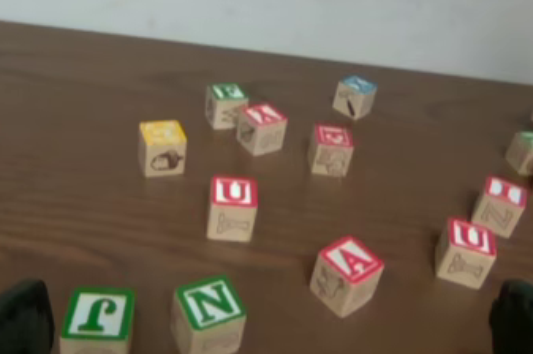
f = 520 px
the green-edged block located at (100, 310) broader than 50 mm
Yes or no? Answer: No
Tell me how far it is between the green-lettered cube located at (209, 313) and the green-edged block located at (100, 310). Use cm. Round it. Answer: 5
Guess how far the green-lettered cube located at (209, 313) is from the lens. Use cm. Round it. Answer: 25
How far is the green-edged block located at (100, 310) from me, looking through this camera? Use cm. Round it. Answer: 25
